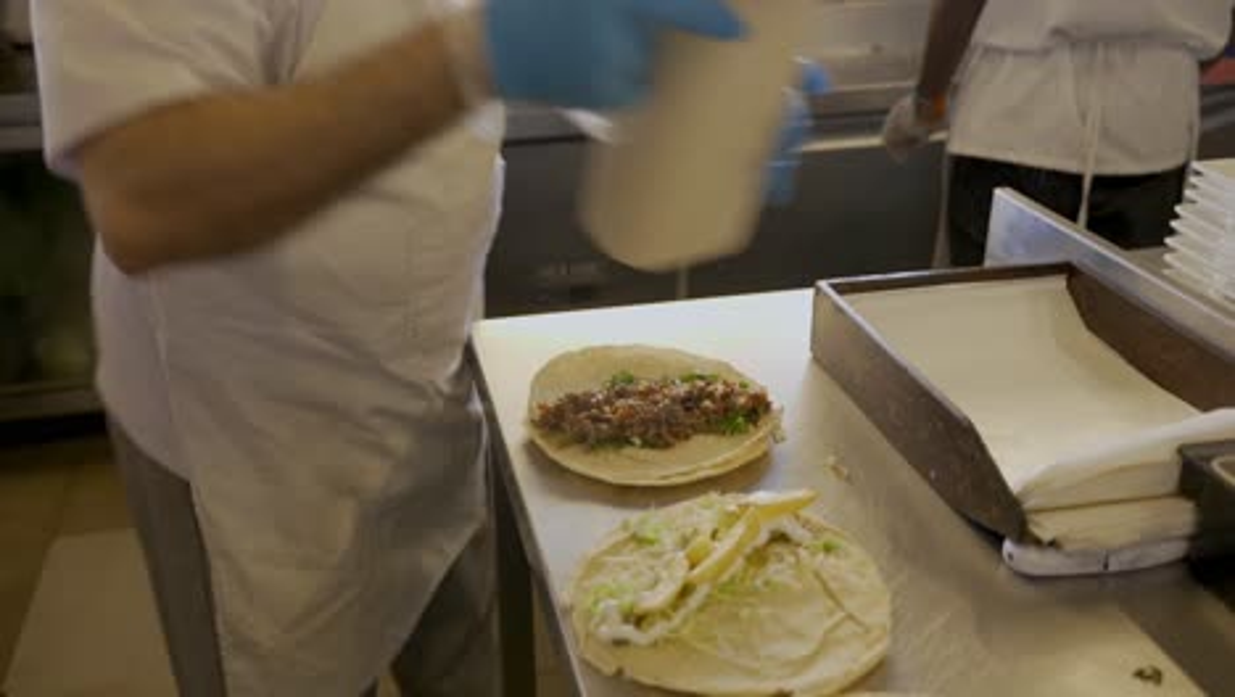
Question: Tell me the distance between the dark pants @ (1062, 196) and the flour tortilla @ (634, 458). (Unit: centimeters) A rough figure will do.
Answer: 113 cm

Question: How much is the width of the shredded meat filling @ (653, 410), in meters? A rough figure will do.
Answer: 0.07 m

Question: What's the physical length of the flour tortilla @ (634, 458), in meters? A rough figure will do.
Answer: 0.24 m

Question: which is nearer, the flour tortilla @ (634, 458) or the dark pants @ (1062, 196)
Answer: The flour tortilla

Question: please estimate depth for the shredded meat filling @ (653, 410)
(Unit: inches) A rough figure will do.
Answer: 71 in

